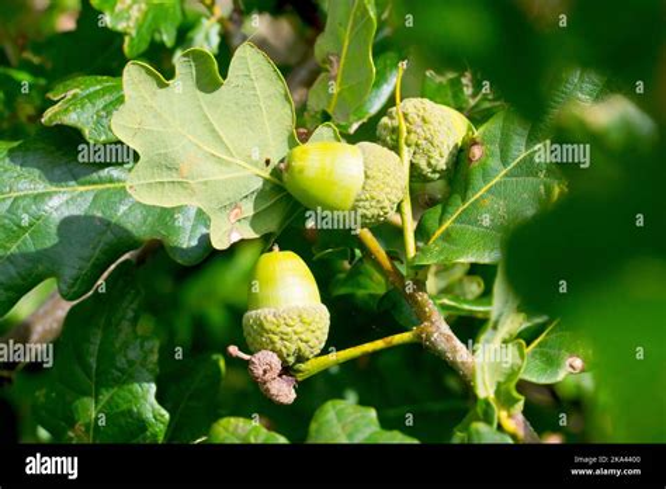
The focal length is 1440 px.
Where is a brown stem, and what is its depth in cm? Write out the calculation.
Pixel: (434, 325)
Opposite edges: (361, 229), (527, 440)
Size in the image = √((527 − 361)² + (440 − 229)²) = 268 px
True size ≈ 5.8 cm
Depth = focal length × true size ÷ size in the image = 1440 × 5.8 ÷ 268 = 31.2 cm
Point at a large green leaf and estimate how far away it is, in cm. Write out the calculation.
Pixel: (211, 139)
Opposite edges: (135, 62), (274, 231)
Size in the image = √((274 − 135)² + (231 − 62)²) = 219 px
True size ≈ 4.8 cm
Depth = focal length × true size ÷ size in the image = 1440 × 4.8 ÷ 219 = 31.6 cm
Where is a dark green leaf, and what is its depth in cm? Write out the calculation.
Pixel: (499, 183)
Opposite edges: (429, 263), (588, 73)
Size in the image = √((588 − 429)² + (263 − 73)²) = 248 px
True size ≈ 5.8 cm
Depth = focal length × true size ÷ size in the image = 1440 × 5.8 ÷ 248 = 33.7 cm
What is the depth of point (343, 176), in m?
0.305
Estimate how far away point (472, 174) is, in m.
0.340
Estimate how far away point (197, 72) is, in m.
0.314
